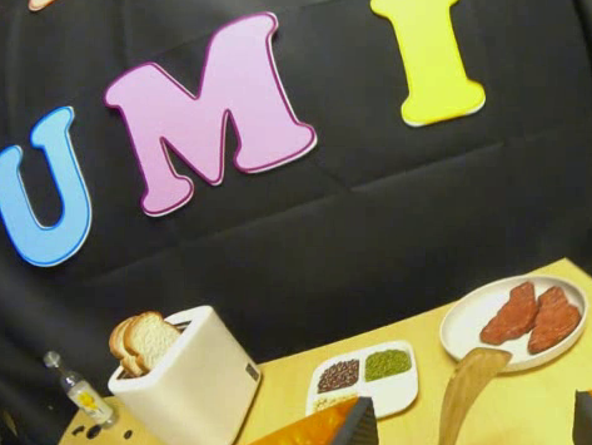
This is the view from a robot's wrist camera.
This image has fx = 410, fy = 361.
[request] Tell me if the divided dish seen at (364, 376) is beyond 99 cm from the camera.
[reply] No.
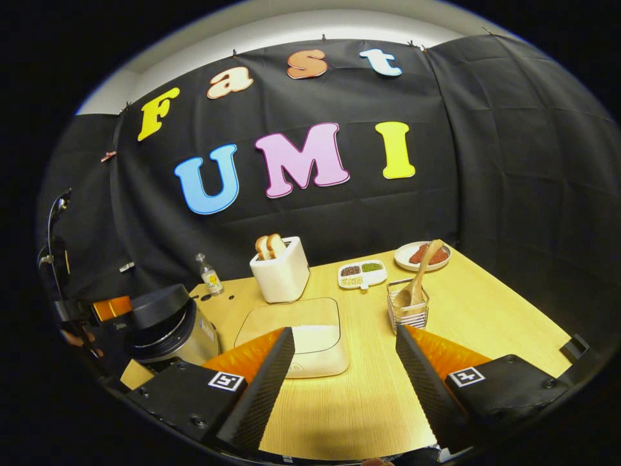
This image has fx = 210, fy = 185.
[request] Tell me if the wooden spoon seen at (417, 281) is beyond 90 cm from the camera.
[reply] No.
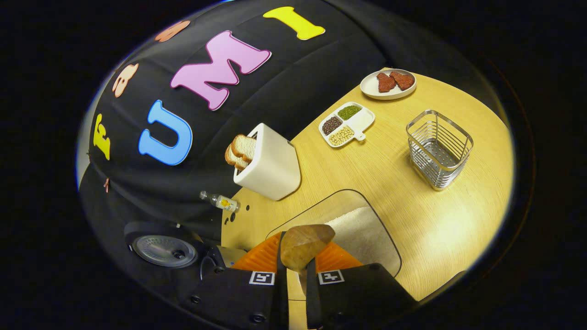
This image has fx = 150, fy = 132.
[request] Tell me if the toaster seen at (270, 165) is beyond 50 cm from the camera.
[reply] No.
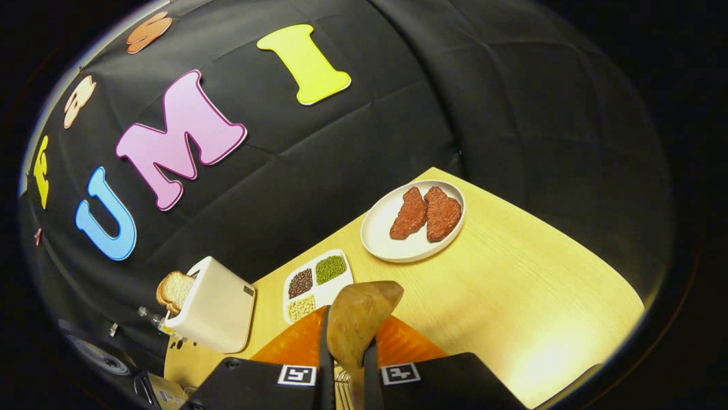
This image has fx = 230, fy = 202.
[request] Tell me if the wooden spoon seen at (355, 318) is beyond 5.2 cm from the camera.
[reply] Yes.
